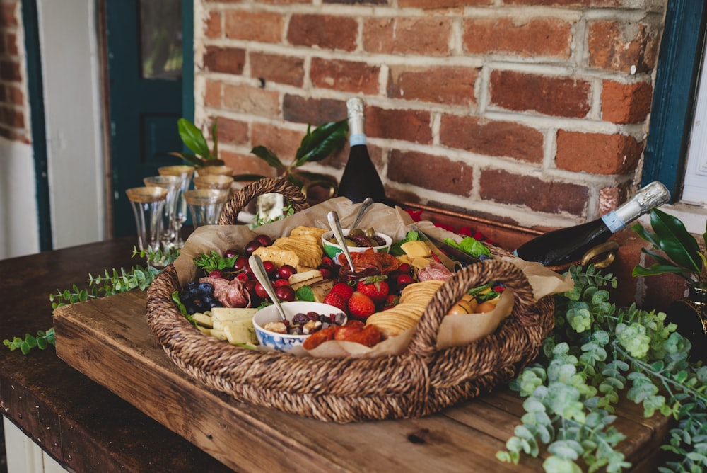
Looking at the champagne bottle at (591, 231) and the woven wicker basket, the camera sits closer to the woven wicker basket.
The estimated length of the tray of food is 0.5 m.
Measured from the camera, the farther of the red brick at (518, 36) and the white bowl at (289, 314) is the red brick.
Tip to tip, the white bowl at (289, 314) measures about 0.1 m.
